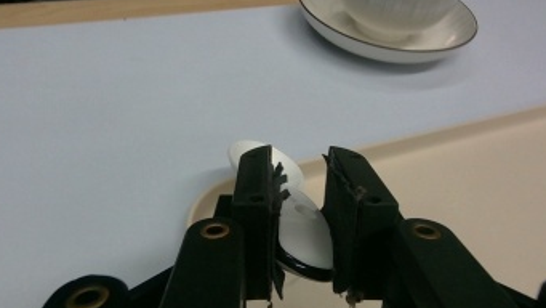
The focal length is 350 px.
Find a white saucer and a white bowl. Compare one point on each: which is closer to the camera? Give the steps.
White saucer: pixel (437, 47), depth ~ 33.1 cm
White bowl: pixel (396, 2), depth ~ 28.8 cm
Depths: 28.8 < 33.1
Answer: white bowl
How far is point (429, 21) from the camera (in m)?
0.308
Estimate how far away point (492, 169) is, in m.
0.251
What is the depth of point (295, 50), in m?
0.338
